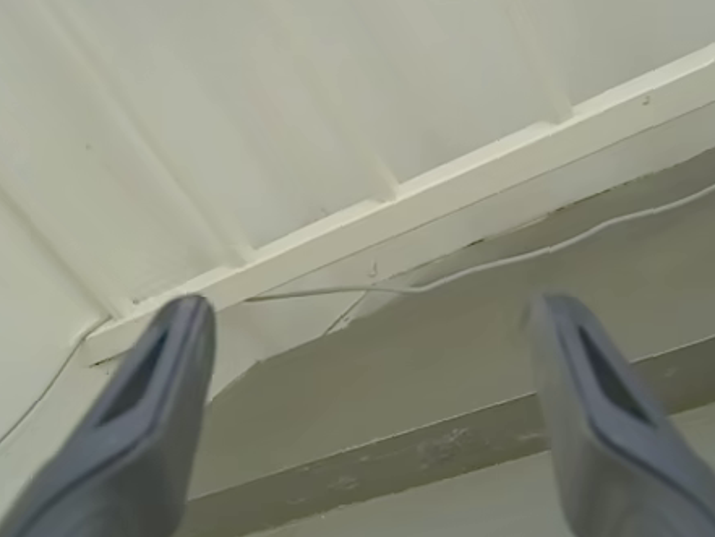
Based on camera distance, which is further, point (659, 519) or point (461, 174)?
point (461, 174)

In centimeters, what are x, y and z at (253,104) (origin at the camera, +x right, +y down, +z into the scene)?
(-13.5, -21.9, 106.1)

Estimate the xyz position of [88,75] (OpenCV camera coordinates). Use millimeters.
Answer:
(-270, -195, 798)

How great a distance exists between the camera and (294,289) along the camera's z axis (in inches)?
40.95

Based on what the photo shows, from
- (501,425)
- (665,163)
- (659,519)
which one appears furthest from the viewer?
(665,163)

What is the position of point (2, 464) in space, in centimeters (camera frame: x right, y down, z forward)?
(-43.9, 24.5, 98.5)

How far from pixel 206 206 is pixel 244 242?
0.202 feet

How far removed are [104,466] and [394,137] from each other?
3.224ft

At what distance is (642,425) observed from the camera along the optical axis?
0.085m

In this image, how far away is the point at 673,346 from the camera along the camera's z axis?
2.331 feet

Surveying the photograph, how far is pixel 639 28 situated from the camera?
92.3 centimetres

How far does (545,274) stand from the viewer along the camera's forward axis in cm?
91.4

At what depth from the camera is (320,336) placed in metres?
1.096

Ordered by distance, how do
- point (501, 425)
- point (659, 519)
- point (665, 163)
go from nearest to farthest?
point (659, 519), point (501, 425), point (665, 163)

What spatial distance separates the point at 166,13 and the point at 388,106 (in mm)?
309

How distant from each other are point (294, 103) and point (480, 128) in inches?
9.71

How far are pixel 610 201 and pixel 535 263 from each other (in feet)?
0.401

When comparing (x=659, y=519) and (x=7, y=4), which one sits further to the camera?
(x=7, y=4)

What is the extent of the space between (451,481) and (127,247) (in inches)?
19.82

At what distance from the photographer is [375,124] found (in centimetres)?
103.6

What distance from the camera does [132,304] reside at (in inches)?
39.01

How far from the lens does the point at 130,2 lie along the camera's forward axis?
1010 mm
